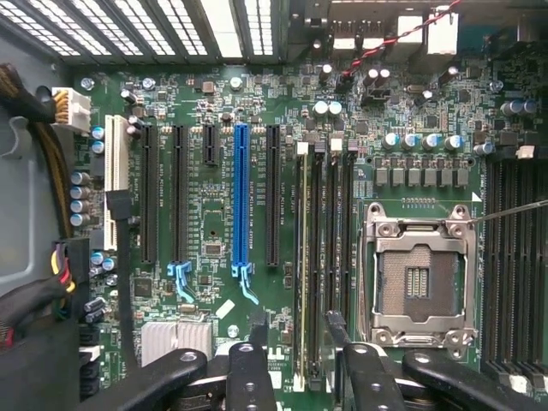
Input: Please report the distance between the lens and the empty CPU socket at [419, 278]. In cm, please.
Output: 22.1 centimetres or so.
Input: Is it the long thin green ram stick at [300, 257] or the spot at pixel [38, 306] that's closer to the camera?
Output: the spot at pixel [38, 306]
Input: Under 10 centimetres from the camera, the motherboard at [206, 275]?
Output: No
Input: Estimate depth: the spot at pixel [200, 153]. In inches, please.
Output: Around 8.9 inches.
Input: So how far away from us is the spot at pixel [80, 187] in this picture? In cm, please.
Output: 22.3 centimetres, roughly.
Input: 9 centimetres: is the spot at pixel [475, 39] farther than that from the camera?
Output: Yes
